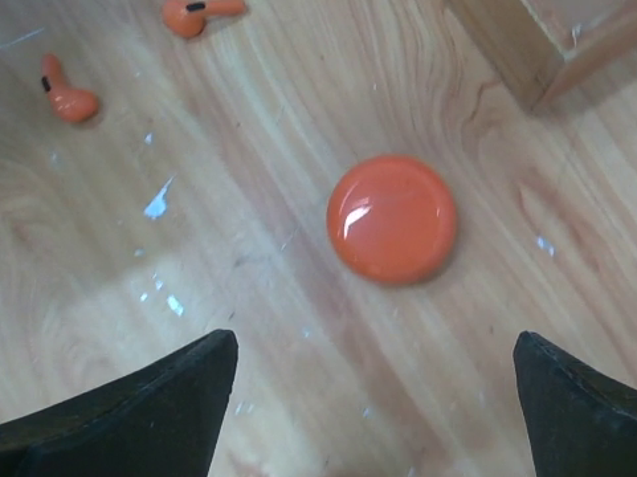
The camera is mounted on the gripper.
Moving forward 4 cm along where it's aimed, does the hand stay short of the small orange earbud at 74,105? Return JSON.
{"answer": true}
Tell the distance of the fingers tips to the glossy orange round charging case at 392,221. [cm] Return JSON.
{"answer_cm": 5.8}
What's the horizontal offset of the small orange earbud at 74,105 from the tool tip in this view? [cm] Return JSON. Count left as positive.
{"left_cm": 12.2}
